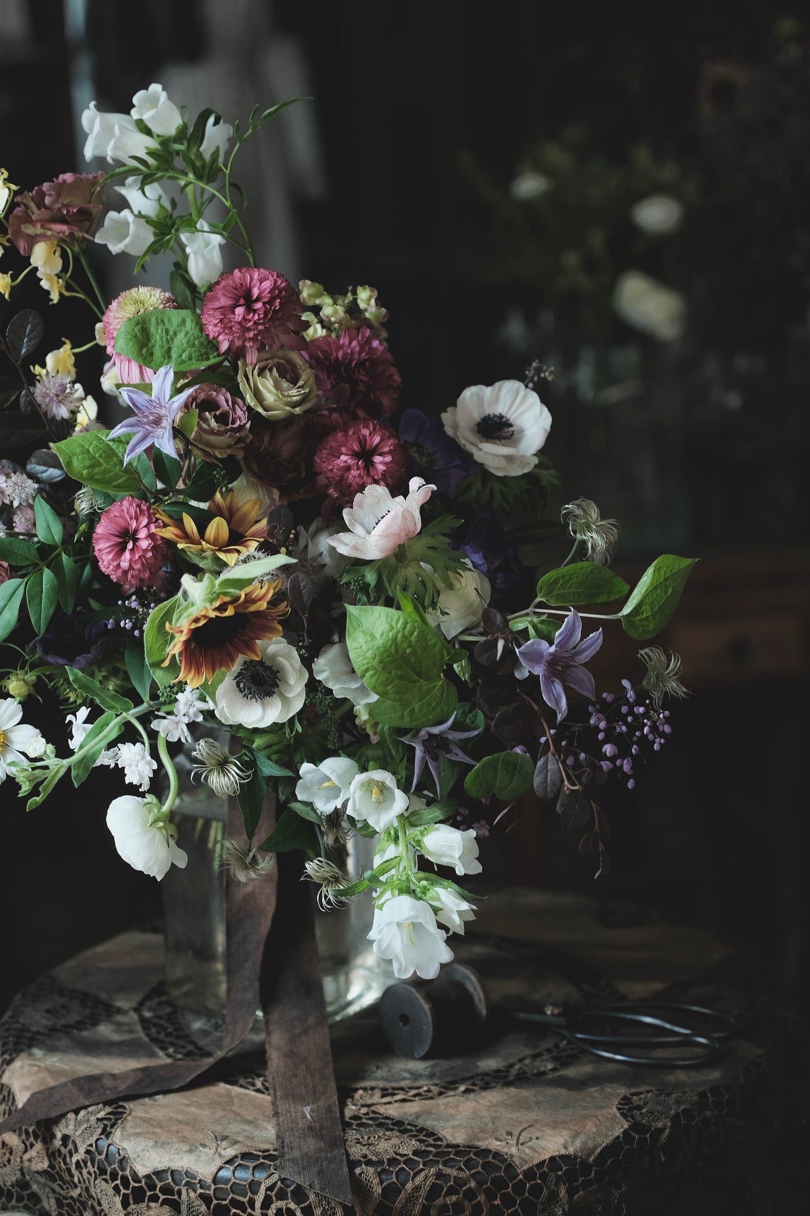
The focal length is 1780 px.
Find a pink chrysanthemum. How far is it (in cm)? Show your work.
Pixel: (253, 313)
Opposite edges: (203, 308), (306, 322)
Span in the image = √((306 - 203)² + (322 - 308)²) = 104 px
Real span ≈ 6.2 cm
Distance from the camera = focal length × real span / span in the image = 1780 × 6.2 / 104 = 106.1 cm
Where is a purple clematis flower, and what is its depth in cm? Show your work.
Pixel: (563, 663)
Opposite edges: (558, 721), (574, 609)
Span in the image = √((574 - 558)² + (721 - 609)²) = 113 px
Real span ≈ 6.6 cm
Distance from the camera = focal length × real span / span in the image = 1780 × 6.6 / 113 = 104.0 cm
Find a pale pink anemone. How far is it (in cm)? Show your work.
Pixel: (382, 520)
Opposite edges: (338, 551), (434, 486)
Span in the image = √((434 - 338)² + (551 - 486)²) = 116 px
Real span ≈ 6.7 cm
Distance from the camera = focal length × real span / span in the image = 1780 × 6.7 / 116 = 102.8 cm
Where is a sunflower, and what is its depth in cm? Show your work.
Pixel: (226, 632)
Opposite edges: (164, 667), (281, 584)
Span in the image = √((281 - 164)² + (667 - 584)²) = 143 px
Real span ≈ 8.1 cm
Distance from the camera = focal length × real span / span in the image = 1780 × 8.1 / 143 = 100.8 cm
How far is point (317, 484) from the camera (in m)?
1.09
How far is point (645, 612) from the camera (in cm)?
105.7
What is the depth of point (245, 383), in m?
1.06
